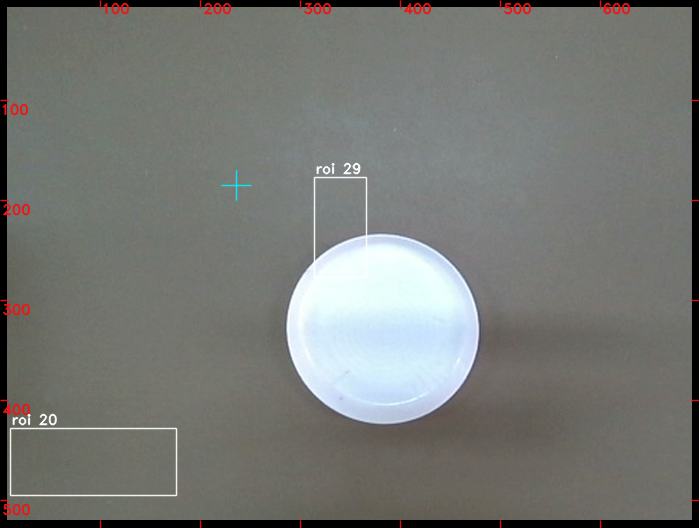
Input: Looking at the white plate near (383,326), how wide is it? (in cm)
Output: About 18.5 centimetres, judging by the image.
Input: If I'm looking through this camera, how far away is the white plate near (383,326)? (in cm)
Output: It's roughly 54.4 centimetres from the lens.
